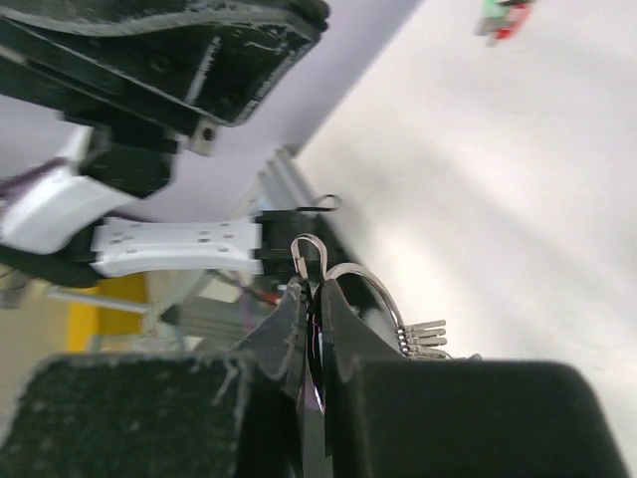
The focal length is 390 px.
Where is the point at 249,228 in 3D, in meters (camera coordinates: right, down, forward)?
(-0.088, -0.016, 0.481)

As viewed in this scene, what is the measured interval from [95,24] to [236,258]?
1.152 feet

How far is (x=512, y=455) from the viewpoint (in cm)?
3.0

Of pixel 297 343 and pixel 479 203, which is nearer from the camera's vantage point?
pixel 297 343

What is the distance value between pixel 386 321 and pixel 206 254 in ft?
0.787

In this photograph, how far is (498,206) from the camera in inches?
17.30

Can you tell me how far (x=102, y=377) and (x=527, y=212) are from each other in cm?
45.6

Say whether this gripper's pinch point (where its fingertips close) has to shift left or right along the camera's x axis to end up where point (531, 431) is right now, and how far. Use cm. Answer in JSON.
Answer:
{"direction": "right", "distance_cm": 1.8}

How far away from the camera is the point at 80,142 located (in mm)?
309

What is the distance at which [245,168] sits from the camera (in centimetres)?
77.9

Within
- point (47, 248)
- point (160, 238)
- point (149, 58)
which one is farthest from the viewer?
point (160, 238)

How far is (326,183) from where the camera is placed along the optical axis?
0.651 meters

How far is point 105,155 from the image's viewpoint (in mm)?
271

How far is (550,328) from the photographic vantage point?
36.9 cm

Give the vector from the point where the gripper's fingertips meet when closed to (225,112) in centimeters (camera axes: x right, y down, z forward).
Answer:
(-3.8, -7.2, 1.3)

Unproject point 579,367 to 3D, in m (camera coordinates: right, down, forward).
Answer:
(0.234, 0.114, 0.345)

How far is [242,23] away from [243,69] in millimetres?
24

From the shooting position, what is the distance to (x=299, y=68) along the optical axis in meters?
0.685

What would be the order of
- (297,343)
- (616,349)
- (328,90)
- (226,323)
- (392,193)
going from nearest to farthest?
(297,343)
(616,349)
(392,193)
(328,90)
(226,323)

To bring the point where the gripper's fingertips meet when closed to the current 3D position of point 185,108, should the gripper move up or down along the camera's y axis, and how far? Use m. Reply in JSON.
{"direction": "up", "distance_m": 0.079}

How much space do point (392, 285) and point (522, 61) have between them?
32.1 cm

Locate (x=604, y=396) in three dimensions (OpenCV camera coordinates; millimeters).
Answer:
(244, 133, 328)

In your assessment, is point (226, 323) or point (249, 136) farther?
point (226, 323)

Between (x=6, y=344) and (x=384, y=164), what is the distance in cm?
134.5

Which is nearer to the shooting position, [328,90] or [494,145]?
[494,145]

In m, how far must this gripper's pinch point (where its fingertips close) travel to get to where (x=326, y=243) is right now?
0.425

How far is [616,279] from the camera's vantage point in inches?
13.62
